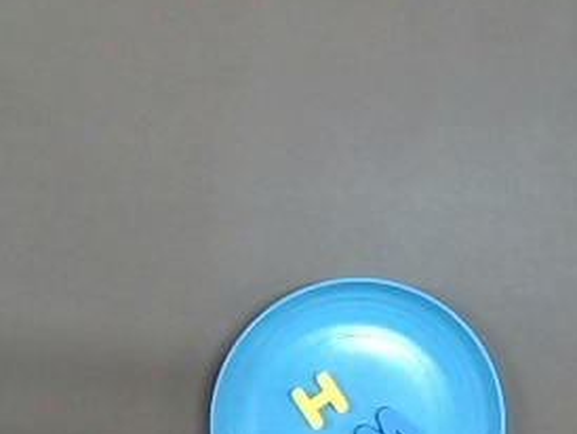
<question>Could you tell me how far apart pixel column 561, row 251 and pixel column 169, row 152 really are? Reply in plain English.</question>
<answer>The distance separating pixel column 561, row 251 and pixel column 169, row 152 is roughly 28.0 centimeters.</answer>
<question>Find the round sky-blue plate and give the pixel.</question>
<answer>column 458, row 344</answer>
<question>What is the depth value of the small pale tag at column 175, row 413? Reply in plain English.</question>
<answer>I can't tell, because I don't see any small pale tag.</answer>
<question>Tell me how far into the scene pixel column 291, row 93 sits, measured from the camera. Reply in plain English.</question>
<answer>Along the camera's viewing axis, pixel column 291, row 93 is 57.6 centimeters out.</answer>
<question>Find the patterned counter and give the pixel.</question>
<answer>I don't see the patterned counter anywhere in the frame.</answer>
